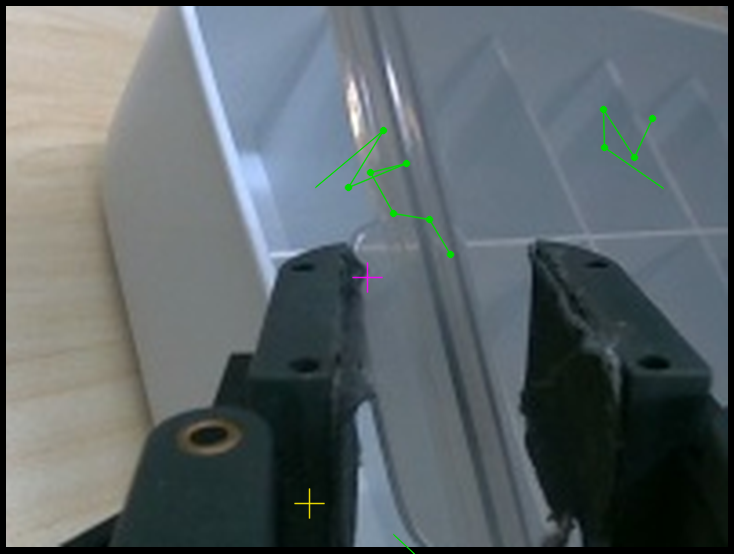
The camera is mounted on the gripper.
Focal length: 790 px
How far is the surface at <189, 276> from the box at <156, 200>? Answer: Around 2.2 cm, point to point.
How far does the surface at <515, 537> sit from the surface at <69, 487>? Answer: Close to 11.9 cm.
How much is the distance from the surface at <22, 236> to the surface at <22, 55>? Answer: They're about 6.0 cm apart.
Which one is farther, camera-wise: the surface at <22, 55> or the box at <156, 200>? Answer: The surface at <22, 55> is further.
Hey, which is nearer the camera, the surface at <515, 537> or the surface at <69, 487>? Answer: The surface at <515, 537> is closer to the camera.
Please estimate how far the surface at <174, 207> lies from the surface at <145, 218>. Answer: Roughly 1.6 cm.
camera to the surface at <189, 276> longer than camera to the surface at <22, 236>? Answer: No
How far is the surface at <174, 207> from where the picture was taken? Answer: Maybe 16.9 cm.
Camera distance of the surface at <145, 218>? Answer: The camera is 18.1 cm from the surface at <145, 218>.
